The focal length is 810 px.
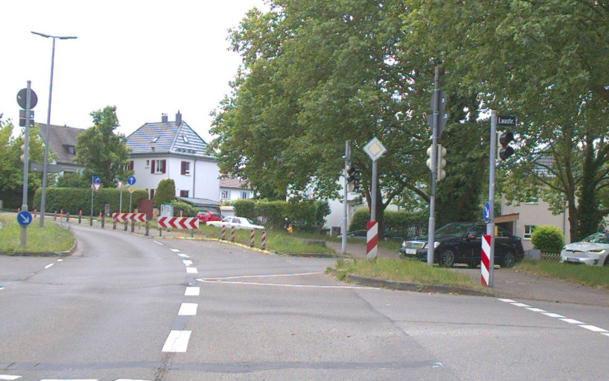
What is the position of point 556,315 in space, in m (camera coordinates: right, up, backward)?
(4.03, -1.90, -12.78)

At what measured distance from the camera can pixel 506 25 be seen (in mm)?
17779

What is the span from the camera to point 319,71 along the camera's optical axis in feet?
126

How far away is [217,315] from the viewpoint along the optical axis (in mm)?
11808

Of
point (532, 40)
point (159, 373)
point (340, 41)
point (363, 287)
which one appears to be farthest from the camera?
point (340, 41)

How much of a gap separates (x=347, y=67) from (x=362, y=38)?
1.80 meters

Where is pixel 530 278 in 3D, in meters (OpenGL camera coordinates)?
(5.50, -2.04, -19.57)

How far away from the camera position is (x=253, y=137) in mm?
45772

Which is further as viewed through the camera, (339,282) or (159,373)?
(339,282)

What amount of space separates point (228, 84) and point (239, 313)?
42.9 metres

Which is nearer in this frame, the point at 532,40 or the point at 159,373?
the point at 159,373

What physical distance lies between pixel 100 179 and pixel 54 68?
40.8 metres

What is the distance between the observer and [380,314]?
12.1 meters

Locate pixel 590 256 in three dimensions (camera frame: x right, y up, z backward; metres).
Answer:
(10.20, -2.24, -28.57)

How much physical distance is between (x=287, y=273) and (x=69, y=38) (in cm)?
2053

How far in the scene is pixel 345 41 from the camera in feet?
127

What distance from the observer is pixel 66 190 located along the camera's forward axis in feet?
266

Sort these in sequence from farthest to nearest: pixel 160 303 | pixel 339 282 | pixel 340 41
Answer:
pixel 340 41 > pixel 339 282 > pixel 160 303

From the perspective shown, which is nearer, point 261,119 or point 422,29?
point 422,29

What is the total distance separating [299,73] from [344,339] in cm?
2919

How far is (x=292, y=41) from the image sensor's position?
40903 millimetres

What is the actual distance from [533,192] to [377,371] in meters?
49.1

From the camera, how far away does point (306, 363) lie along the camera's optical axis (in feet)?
26.5
